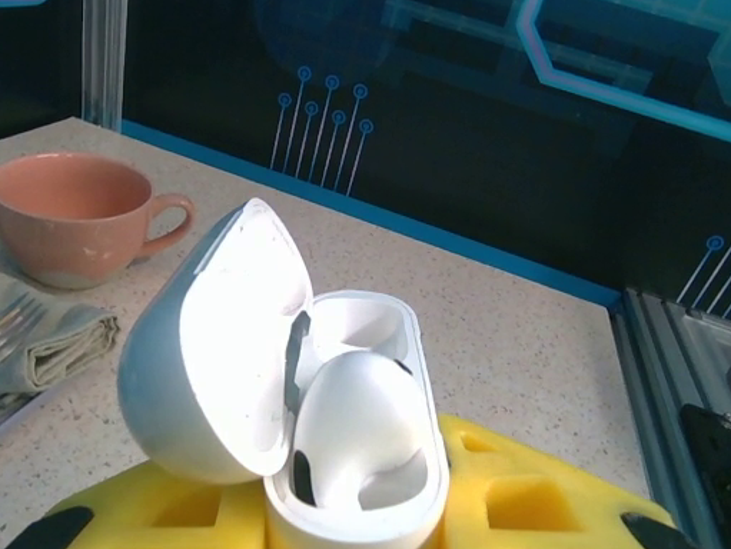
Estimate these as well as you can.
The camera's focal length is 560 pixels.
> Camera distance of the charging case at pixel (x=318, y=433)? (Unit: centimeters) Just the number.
6.4
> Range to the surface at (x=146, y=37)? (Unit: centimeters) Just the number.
69.4
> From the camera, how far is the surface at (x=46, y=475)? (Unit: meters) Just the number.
0.303
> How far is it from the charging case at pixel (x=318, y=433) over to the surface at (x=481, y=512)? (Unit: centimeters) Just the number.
2.0
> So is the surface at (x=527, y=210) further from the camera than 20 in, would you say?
yes
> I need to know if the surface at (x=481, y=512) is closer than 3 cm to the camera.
no
